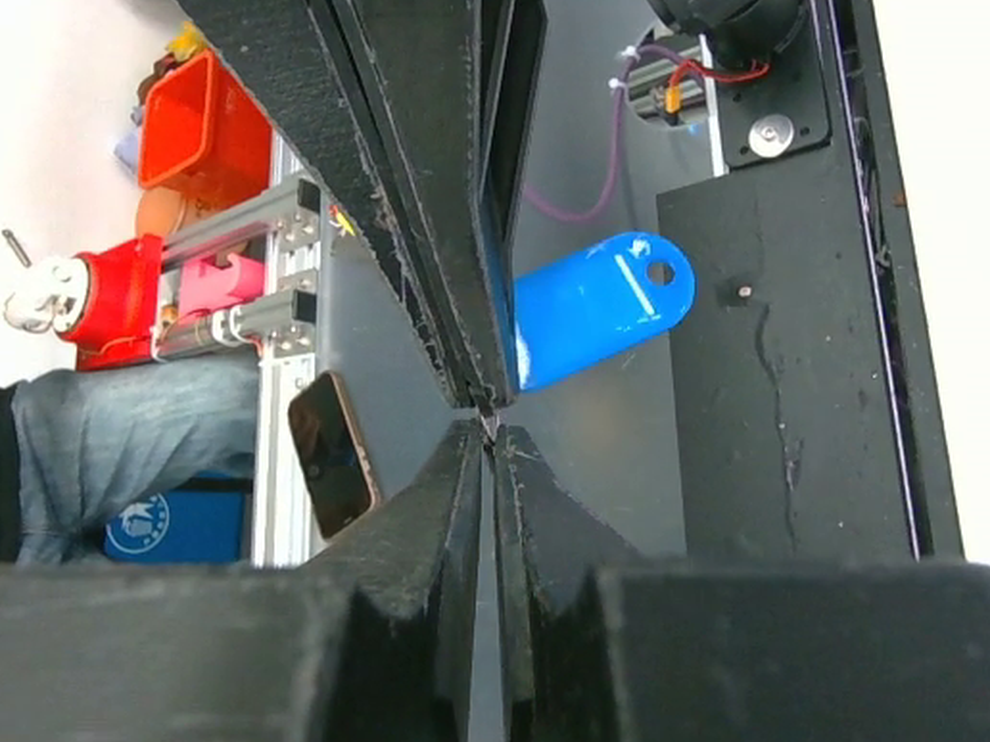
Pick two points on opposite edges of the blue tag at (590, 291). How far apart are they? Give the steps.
Actual size ≈ 2.0 cm
Edges: (575, 256), (617, 352)
Size in pixels = √((617 - 575)² + (352 - 256)²) = 105 px
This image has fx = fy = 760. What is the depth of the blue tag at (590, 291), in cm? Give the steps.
Depth = focal length × actual size / size in pixels = 760 × 2.0 / 105 = 14.5 cm
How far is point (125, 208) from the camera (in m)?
2.279
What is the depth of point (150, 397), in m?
0.890
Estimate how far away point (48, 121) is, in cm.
215.1
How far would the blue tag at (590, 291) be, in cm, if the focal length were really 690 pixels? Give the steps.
Depth = focal length × actual size / size in pixels = 690 × 2.0 / 105 = 13.1 cm
